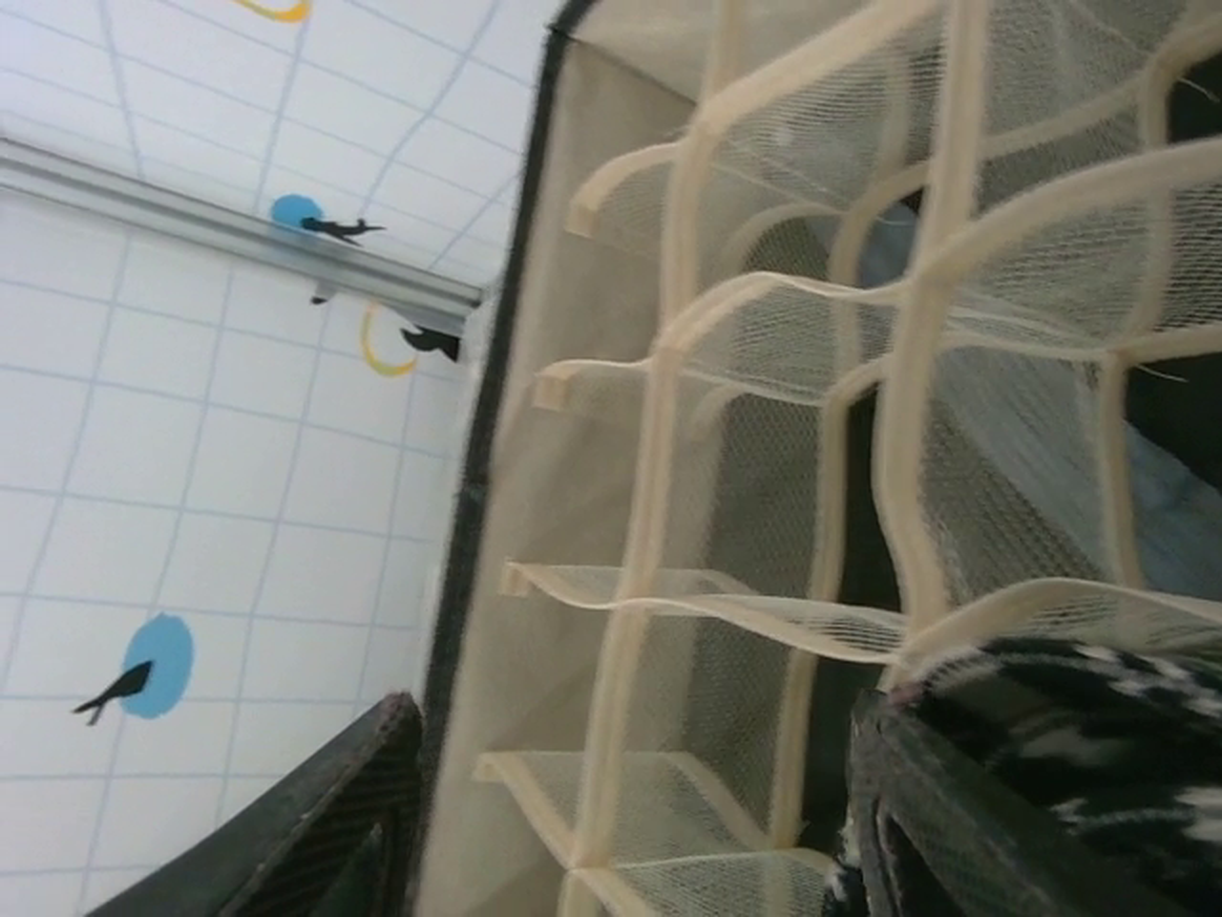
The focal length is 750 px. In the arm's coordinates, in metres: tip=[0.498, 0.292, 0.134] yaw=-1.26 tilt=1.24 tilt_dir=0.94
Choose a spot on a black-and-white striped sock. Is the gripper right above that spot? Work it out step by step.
Black-and-white striped sock: at (1089, 736)
Where the gripper would land: (887, 742)
Gap right in the picture ~ 0.030 m
Gap up in the picture ~ -0.001 m
Picture right, in the arm's axes = (cos(yaw), sin(yaw)) = (cos(-1.26), sin(-1.26)) = (0.306, -0.952)
Picture up, in the arm's axes = (-sin(yaw), cos(yaw)) = (0.952, 0.306)
Move = gap right * picture right + gap up * picture up = 0.030 * (0.306, -0.952) + (-0.001) * (0.952, 0.306) = (0.008, -0.029) m
New position = tip + move = (0.498, 0.292) + (0.008, -0.029) = (0.506, 0.263) m
Length of the move = sqrt(0.008**2 + (-0.029)**2) = 0.030 m
Lined up (within 0.02 m)? 0.030 >= 0.02, so no
